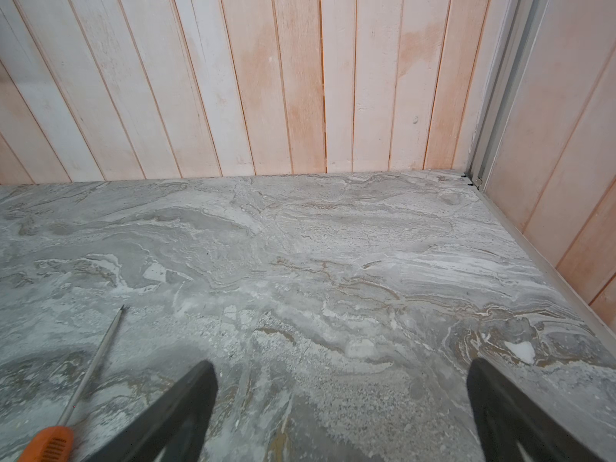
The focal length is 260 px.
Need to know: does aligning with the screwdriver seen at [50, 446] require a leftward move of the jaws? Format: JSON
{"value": true}
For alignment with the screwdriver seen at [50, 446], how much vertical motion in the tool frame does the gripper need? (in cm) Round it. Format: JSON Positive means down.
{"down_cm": 9}
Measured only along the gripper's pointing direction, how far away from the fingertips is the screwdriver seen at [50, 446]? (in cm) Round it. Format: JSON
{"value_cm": 2}
